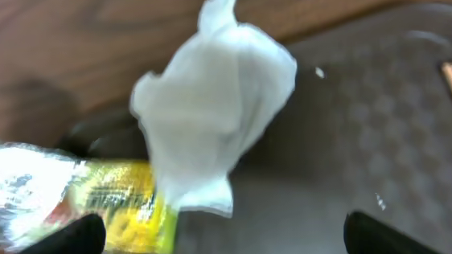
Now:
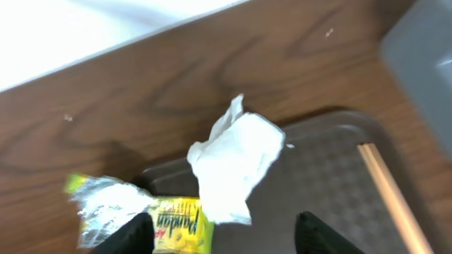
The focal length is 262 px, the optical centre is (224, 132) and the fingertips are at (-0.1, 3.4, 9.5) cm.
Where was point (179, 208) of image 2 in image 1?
[127, 181]
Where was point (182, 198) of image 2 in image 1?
[131, 165]
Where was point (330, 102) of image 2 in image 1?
out of view
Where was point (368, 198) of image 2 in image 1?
out of view
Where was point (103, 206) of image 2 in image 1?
out of view
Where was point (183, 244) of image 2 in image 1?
[132, 236]
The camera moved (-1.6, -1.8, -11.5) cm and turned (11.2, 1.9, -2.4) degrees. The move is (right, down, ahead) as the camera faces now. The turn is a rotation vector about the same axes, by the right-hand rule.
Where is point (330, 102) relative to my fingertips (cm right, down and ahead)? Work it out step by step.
In image 1: out of view, so can't triangulate
Depth ≈ 30.9 cm
Right of the camera = (x - centre x) · depth / focal length = (330 - 224) · 30.9 / 262 = 12.5 cm
Down from the camera = (y - centre y) · depth / focal length = (102 - 132) · 30.9 / 262 = -3.5 cm
From the fingertips = (right, down, depth) - fingertips = (12.5, -3.5, 30.9) - (-0.1, 3.4, 9.5) = (12.6, -6.9, 21.4) cm
Would the fingertips close on that exact spot? no
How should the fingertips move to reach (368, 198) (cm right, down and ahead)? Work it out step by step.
In image 1: out of view, so can't triangulate
Depth ≈ 26.8 cm
Right of the camera ≈ 14.9 cm
Down from the camera ≈ 6.7 cm
From the fingertips = (right, down, depth) - fingertips = (14.9, 6.7, 26.8) - (-0.1, 3.4, 9.5) = (15.0, 3.3, 17.3) cm
Would the fingertips close on that exact spot? no
